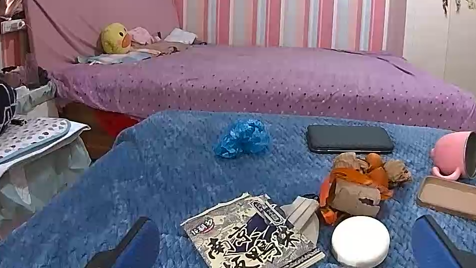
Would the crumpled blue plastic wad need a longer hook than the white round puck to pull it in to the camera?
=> yes
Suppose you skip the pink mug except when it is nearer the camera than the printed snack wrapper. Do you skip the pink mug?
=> yes
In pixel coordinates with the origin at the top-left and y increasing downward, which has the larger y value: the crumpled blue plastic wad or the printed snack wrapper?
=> the printed snack wrapper
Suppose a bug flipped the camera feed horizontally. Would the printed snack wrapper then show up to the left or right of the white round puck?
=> right
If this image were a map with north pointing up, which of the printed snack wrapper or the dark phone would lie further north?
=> the dark phone
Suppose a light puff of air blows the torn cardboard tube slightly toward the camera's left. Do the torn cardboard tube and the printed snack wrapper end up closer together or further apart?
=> closer together
